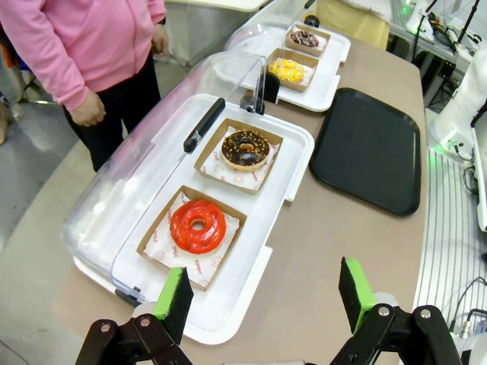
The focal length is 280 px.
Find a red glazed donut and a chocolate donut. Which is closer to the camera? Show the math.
Red glazed donut: pixel (195, 241), depth ≈ 41.9 cm
Chocolate donut: pixel (246, 147), depth ≈ 53.4 cm
Comparison: 41.9 < 53.4
Answer: red glazed donut
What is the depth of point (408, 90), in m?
0.751
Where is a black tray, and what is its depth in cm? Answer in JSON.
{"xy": [367, 152], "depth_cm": 59.3}
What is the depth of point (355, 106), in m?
0.674
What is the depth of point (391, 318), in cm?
8.3
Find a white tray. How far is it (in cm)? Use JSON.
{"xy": [218, 308], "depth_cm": 39.7}
